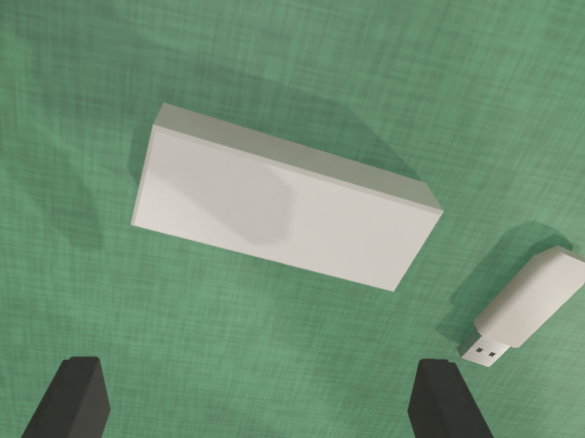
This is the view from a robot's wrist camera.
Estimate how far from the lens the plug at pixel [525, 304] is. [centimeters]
Approx. 15 cm.
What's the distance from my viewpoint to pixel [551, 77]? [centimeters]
Approx. 12 cm.
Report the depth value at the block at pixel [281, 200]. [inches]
Approx. 5 in.
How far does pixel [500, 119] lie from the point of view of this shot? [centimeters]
Approx. 13 cm.
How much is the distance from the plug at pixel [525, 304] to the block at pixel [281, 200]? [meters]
Approx. 0.09 m.
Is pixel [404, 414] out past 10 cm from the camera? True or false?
True.
